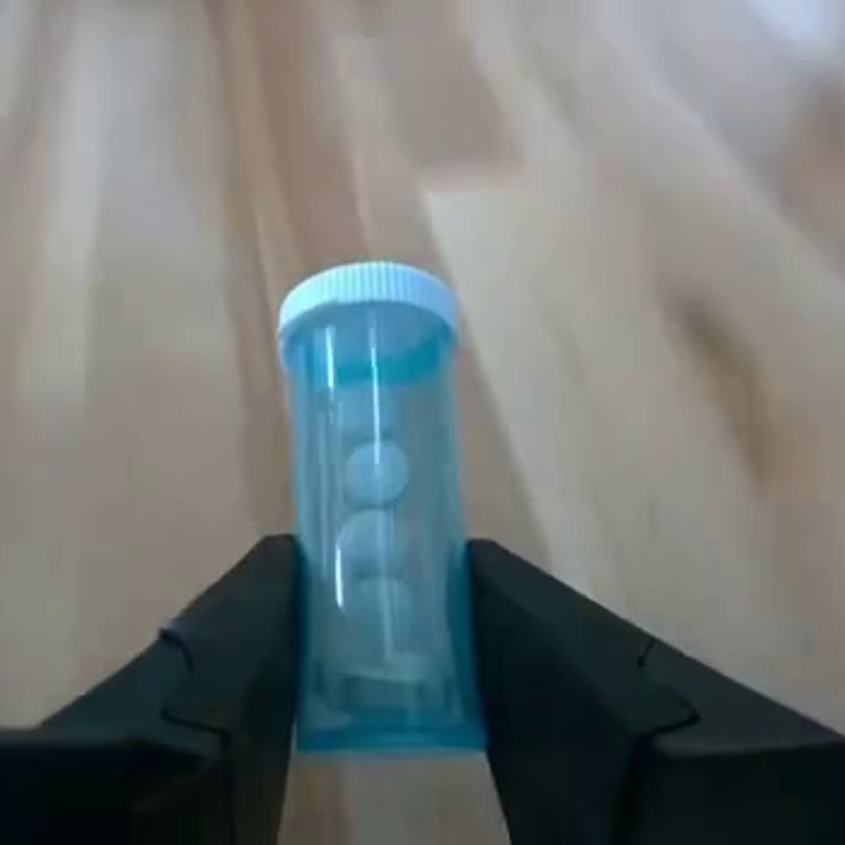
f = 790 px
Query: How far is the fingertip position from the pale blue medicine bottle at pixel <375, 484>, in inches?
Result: 0.7 in from the fingertips.
